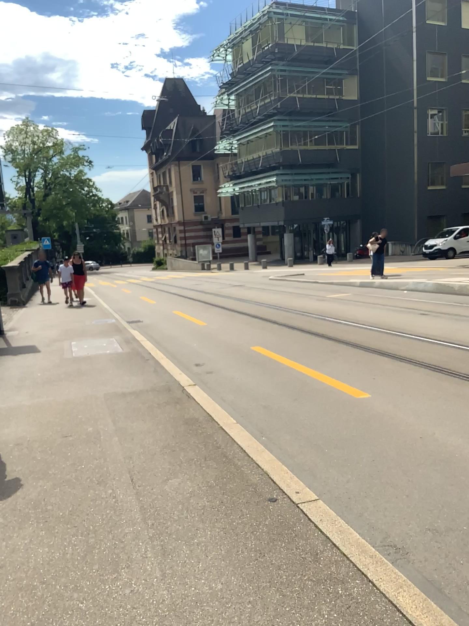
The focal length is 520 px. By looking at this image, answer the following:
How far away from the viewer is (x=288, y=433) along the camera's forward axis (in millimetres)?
4137

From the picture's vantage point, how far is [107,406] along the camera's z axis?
4.91 metres

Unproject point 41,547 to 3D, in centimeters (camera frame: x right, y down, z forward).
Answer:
(-96, 121, 261)

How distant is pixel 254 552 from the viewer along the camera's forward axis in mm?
2475

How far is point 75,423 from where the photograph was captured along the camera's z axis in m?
4.49

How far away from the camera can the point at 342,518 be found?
9.40 ft

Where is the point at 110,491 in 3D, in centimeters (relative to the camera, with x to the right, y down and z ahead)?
(-75, 113, 318)

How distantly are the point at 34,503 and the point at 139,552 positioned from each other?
895 millimetres

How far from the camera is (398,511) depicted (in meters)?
2.91

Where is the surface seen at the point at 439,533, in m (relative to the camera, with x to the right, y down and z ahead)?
(1.06, 1.17, 2.69)

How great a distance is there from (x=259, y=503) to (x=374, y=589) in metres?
0.88

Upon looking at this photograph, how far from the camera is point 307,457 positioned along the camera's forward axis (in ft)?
12.0

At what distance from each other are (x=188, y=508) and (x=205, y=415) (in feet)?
5.12

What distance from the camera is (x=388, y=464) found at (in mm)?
3488

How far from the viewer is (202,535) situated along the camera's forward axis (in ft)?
8.68
